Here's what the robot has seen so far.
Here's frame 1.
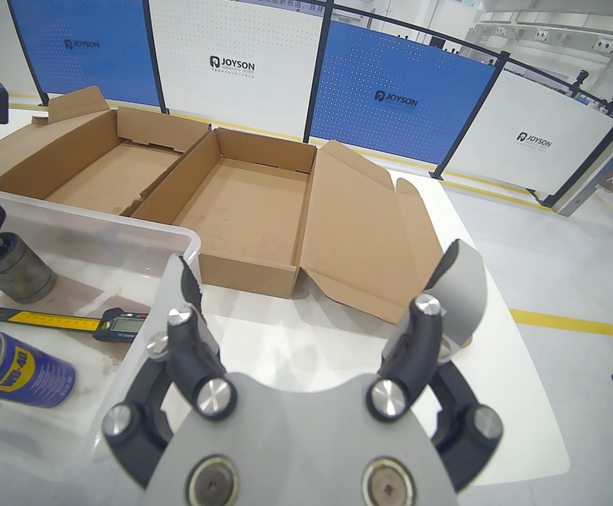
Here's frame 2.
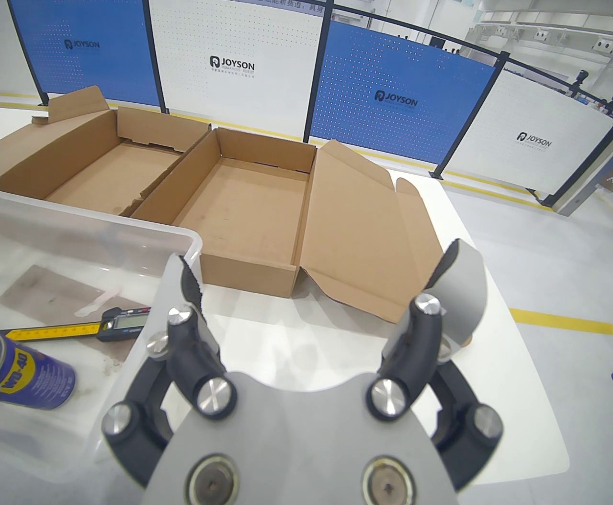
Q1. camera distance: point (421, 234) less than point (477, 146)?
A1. yes

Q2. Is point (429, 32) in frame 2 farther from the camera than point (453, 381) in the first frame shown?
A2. yes

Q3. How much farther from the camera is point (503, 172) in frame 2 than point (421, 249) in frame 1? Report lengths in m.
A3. 1.95 m

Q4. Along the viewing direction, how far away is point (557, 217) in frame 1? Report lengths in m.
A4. 2.24 m

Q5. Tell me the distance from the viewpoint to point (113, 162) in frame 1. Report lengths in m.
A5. 0.44 m

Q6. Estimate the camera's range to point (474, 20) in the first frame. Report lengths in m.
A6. 2.09 m

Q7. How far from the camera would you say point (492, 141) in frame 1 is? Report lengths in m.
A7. 2.15 m

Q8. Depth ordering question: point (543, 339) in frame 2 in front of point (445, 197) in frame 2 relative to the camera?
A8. no

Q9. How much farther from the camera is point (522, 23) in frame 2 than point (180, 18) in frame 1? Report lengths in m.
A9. 0.30 m

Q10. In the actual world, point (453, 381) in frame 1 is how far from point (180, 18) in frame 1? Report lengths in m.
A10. 2.78 m

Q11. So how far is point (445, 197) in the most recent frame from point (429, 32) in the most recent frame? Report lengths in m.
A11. 2.10 m

